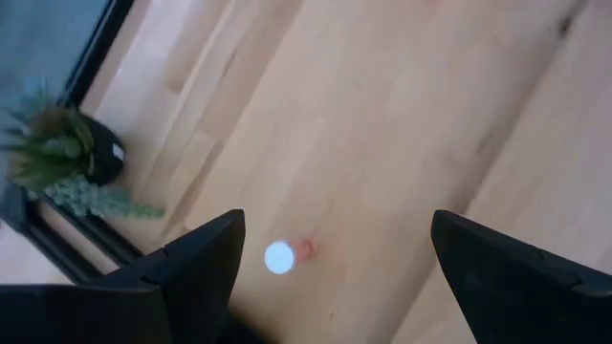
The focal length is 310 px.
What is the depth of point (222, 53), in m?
0.379
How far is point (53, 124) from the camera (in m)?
0.317
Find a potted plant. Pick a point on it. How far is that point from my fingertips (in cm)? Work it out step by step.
Where the fingertips would meet: pixel (337, 228), depth ≈ 11.0 cm
Potted plant: pixel (64, 149), depth ≈ 31.0 cm
Forward = object depth - fingertip depth = 31.0 - 11.0 = 20.0 cm
Right of the fingertips ≈ -25.7 cm
Down from the fingertips ≈ -4.5 cm
Straight-line distance = √(forward² + right² + down²) = √(20.0² + (-25.7)² + (-4.5)²) = 32.9 cm
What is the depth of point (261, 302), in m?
0.327
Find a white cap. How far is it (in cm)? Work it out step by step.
Pixel: (279, 257)
Opposite edges: (280, 241), (280, 273)
Size in pixels = 273 - 241 = 32 px
Actual size ≈ 2.7 cm
Distance from the camera = focal length · actual size / size in pixels = 310 · 2.7 / 32 = 26.2 cm
